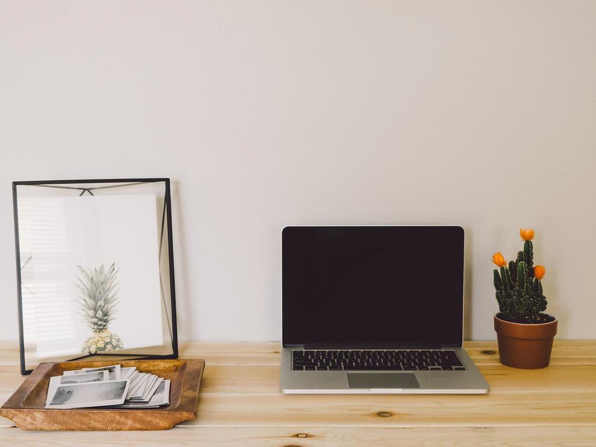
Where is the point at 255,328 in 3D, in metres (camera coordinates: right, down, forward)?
(-0.10, 0.26, 1.22)

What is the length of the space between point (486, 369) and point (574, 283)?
344mm

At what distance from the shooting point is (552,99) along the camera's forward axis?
1.14 meters

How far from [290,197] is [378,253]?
0.80 ft

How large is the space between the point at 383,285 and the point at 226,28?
683 millimetres

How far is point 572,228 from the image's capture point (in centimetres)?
118

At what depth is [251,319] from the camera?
122 cm

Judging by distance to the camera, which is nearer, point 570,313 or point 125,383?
point 125,383

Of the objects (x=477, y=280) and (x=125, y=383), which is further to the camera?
(x=477, y=280)

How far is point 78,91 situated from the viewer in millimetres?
1148

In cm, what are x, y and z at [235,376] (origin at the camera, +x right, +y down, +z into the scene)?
(-13, 32, 103)

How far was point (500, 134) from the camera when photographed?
115 centimetres

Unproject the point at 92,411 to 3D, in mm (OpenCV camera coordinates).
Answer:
(-347, 317, 836)

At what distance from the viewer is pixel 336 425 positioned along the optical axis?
2.74ft

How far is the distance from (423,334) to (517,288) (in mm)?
225

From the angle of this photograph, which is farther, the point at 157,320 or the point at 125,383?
the point at 157,320

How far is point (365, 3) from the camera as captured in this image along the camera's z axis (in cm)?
112

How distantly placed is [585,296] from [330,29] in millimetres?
880

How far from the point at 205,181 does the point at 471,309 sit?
716 mm

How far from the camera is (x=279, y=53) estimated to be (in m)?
1.13

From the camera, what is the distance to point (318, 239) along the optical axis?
1.12 m
